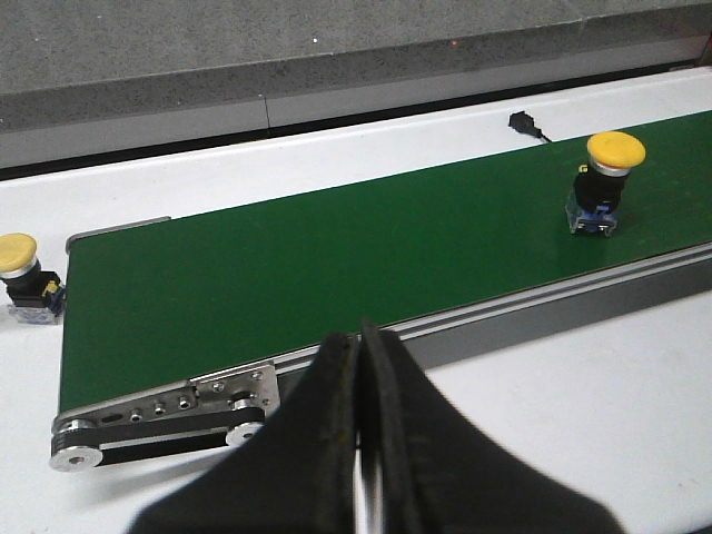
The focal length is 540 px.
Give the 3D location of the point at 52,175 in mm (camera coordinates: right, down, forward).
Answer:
(-321, -71, 581)

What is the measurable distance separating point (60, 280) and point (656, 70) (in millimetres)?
741

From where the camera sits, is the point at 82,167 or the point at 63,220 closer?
the point at 63,220

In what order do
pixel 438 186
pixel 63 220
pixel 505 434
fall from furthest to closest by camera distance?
pixel 63 220, pixel 438 186, pixel 505 434

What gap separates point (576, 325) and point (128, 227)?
0.366 metres

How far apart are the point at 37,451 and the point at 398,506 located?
15.70 inches

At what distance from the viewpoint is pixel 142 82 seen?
0.543 m

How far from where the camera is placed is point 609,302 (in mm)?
433

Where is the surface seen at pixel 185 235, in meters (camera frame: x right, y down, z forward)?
(-0.133, -0.006, 0.424)

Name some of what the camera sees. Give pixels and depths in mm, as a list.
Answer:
- small black connector [523,124]: 627 mm
- white tabletop [579,413]: 395 mm

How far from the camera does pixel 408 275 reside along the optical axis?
396mm

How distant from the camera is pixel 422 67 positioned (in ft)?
2.020

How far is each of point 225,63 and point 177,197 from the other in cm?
14.4

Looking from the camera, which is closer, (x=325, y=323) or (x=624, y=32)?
(x=325, y=323)

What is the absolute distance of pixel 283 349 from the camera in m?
0.353

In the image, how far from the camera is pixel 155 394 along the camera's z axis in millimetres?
331

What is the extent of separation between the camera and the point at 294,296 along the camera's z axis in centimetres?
38.3

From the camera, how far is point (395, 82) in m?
0.623
